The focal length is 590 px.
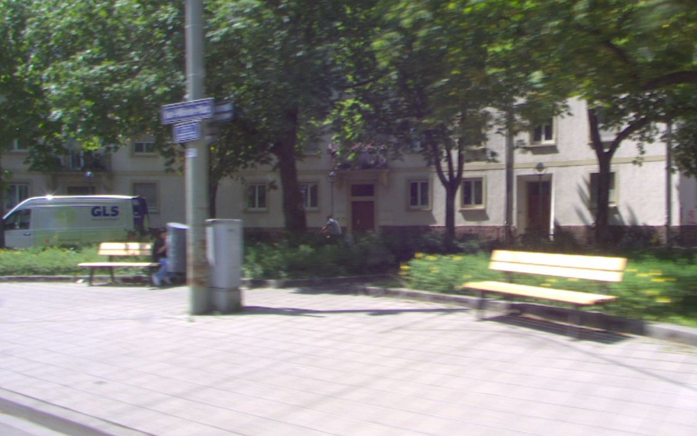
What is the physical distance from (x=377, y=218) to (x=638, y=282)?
1024 inches

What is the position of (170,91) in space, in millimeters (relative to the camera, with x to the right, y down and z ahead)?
(-3390, -2342, 12091)

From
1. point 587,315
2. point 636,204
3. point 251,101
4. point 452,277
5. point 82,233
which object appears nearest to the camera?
point 587,315

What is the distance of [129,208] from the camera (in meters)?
23.5

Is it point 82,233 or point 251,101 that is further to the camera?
point 82,233

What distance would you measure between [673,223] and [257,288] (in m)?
20.4

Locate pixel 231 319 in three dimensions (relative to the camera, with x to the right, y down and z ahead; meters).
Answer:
(-1.62, 1.39, 8.58)

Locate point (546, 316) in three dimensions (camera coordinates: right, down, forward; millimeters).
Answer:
(2512, 1199, 7158)

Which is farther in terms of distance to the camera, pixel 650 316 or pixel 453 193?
pixel 453 193

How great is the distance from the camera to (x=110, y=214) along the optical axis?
77.0 feet

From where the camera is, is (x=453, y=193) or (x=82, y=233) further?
(x=453, y=193)

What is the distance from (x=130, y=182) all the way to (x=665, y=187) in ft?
91.5

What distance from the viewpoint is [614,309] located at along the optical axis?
646 centimetres

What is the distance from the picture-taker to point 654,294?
6.16 metres

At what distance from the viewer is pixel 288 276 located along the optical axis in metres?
11.7

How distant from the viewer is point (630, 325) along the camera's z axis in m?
6.15

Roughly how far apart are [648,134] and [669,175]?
206cm

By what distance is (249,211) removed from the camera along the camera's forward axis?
112ft

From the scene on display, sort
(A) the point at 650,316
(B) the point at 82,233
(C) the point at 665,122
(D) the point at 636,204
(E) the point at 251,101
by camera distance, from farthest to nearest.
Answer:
1. (D) the point at 636,204
2. (B) the point at 82,233
3. (C) the point at 665,122
4. (E) the point at 251,101
5. (A) the point at 650,316

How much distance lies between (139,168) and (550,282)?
101ft

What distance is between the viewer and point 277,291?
11129 millimetres

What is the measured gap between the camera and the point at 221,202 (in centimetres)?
3447

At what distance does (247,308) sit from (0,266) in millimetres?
8372
